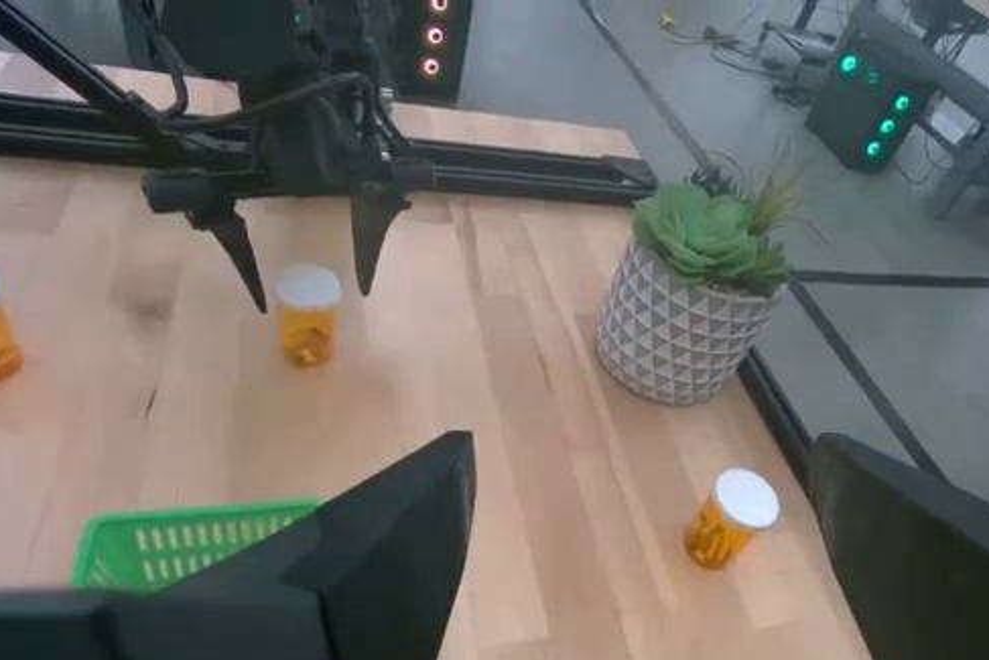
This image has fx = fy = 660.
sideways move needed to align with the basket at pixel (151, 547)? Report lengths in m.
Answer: Left 0.232 m
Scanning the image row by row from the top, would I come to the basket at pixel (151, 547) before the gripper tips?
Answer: No
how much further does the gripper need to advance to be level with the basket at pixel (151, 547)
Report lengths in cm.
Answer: 18.9 cm
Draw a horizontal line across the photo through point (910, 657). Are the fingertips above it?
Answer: Yes
